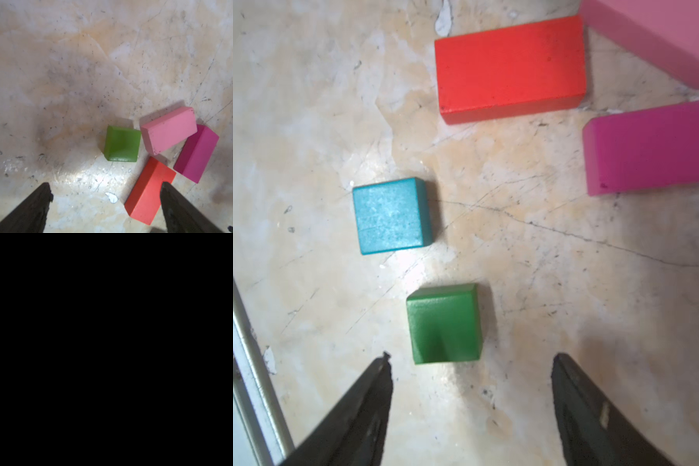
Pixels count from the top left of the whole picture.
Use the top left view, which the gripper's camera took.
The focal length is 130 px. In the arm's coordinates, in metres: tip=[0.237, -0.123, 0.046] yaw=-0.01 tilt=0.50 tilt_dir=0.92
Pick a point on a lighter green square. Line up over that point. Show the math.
Lighter green square: at (122, 144)
Going straight down, the gripper lands at: (92, 166)
Offset right in the image: about 0.026 m
Offset up in the image: about 0.024 m
Image right, in the arm's axes = (cos(yaw), sin(yaw)) = (cos(-0.01), sin(-0.01)) = (1.000, -0.010)
Image up, in the arm's axes = (-sin(yaw), cos(yaw)) = (0.010, 1.000)
Move = offset right * image right + offset up * image up = 0.026 * (1.000, -0.010) + 0.024 * (0.010, 1.000) = (0.026, 0.024) m
Goal = tip + move = (0.237, -0.123) + (0.026, 0.024) = (0.263, -0.099) m
Length of the move = sqrt(0.026^2 + 0.024^2) = 0.035 m
Lined up before moving (within 0.02 m)? 0.035 >= 0.02, so no
